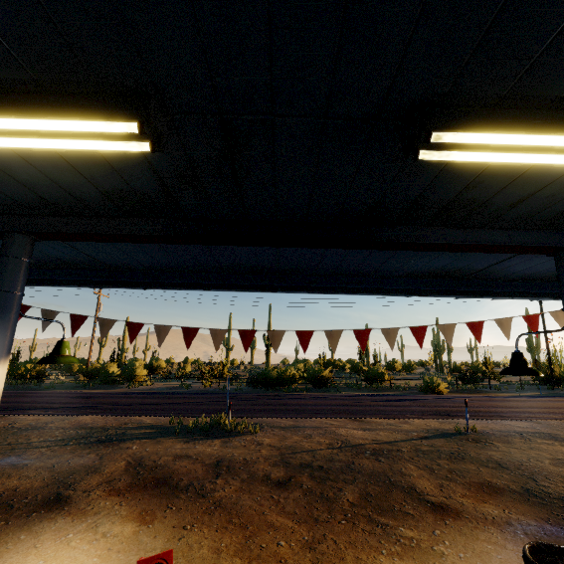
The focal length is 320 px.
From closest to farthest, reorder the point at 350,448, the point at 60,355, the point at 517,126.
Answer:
the point at 517,126, the point at 60,355, the point at 350,448

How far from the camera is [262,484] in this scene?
6885mm

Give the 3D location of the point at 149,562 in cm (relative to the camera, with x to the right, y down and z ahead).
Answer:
(-159, 338, 387)

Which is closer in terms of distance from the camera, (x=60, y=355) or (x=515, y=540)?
(x=60, y=355)

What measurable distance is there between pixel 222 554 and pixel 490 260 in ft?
19.0

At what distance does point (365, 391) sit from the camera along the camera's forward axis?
23.7m

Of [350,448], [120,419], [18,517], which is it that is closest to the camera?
[18,517]

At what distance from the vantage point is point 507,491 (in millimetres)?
6660

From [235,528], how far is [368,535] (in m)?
2.17

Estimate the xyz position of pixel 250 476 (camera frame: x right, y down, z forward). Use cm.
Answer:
(-72, 443, 724)

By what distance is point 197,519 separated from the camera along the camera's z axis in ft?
18.0

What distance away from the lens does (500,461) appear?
27.1 feet

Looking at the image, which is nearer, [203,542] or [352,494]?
[203,542]

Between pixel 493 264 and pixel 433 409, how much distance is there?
42.0 ft

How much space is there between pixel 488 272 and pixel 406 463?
18.2 feet

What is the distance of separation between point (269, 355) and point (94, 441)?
38580 millimetres

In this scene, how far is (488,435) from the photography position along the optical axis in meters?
10.7

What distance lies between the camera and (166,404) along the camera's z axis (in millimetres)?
16238

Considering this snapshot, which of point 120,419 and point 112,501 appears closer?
point 112,501

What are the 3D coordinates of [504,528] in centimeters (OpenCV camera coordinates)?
(379, 419, 536)

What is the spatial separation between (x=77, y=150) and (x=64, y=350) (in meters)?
3.05

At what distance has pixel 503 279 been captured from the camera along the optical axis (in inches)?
225

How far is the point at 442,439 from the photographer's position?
403 inches
